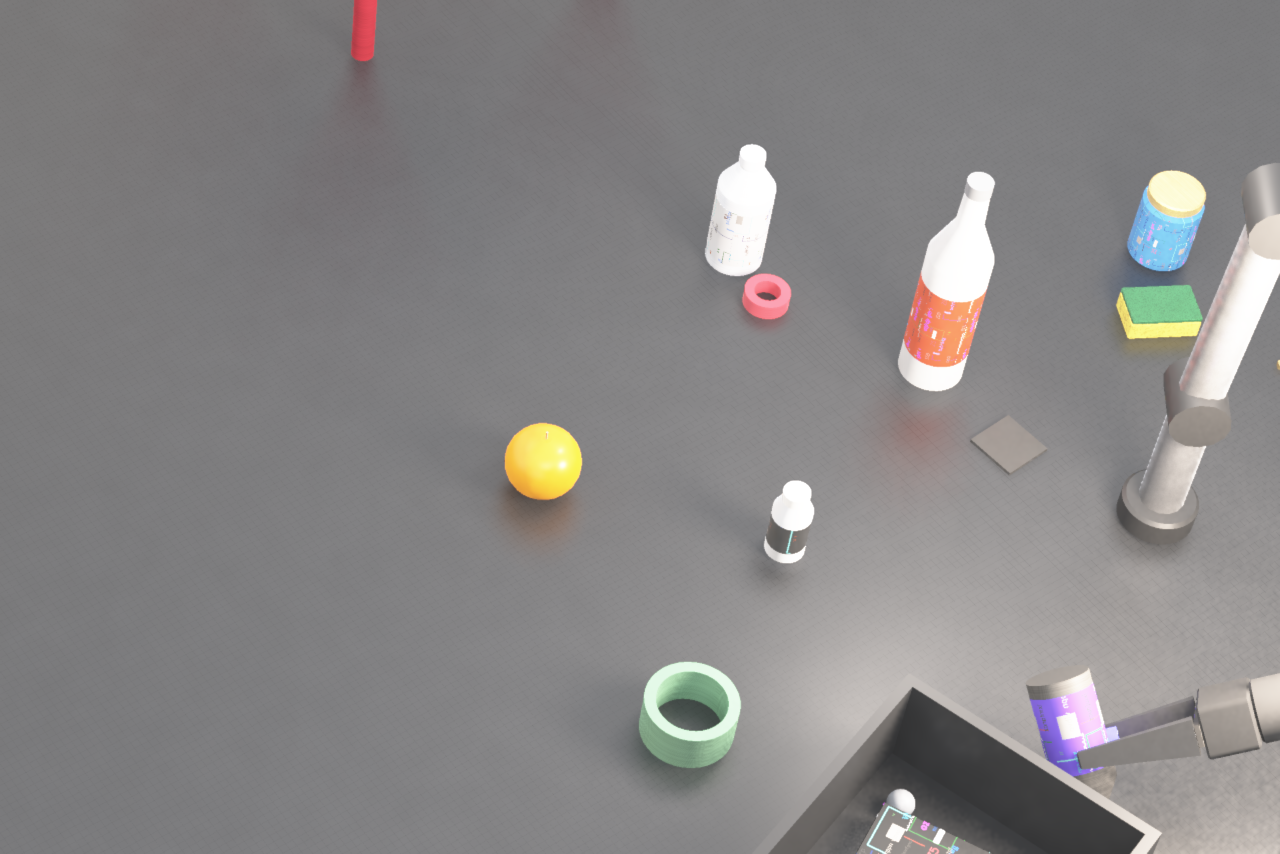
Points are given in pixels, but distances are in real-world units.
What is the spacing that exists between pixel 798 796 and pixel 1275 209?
766 millimetres

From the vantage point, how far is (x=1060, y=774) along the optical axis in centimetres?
308.4

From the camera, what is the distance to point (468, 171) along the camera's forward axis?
3.72 m

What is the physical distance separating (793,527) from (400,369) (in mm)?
499

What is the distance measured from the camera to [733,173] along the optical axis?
11.724 feet

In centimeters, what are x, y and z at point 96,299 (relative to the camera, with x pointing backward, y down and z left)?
(-351.9, -14.5, 61.9)

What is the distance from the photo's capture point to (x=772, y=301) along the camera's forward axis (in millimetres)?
3612

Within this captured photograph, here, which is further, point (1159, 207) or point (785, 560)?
point (1159, 207)

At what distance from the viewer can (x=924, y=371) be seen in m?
3.55

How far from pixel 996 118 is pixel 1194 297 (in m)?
0.38

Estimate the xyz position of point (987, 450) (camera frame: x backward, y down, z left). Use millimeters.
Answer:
(-3516, 27, -395)

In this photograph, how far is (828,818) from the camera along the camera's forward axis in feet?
10.26

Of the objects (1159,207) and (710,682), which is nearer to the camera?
(710,682)

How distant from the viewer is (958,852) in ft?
10.19

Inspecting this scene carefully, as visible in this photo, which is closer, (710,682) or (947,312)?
(710,682)

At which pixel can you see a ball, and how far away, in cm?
(901, 800), 315.0 cm

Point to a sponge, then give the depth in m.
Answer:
(1159, 311), 3.658 m

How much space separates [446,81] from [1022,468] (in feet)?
2.89

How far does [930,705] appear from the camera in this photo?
10.288 feet
